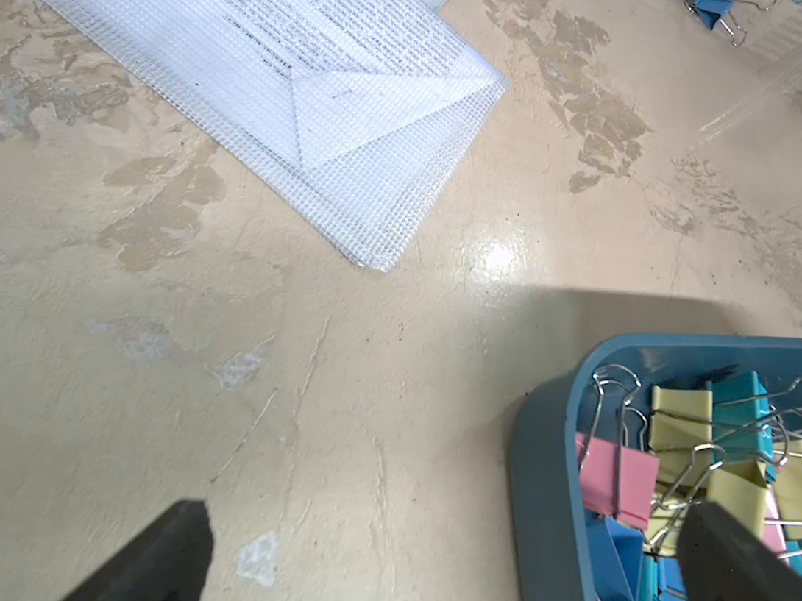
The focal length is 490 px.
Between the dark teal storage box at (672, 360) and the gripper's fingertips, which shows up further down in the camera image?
The gripper's fingertips.
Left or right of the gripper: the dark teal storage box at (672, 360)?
Right.
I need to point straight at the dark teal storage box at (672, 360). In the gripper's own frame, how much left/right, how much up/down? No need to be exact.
Right: 0.11 meters; down: 0.07 meters.
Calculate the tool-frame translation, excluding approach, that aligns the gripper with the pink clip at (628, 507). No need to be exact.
Right: 0.08 meters; down: 0.11 meters.
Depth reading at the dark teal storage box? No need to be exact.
Roughly 0.25 meters.
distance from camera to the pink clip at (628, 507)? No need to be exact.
Roughly 0.23 meters.
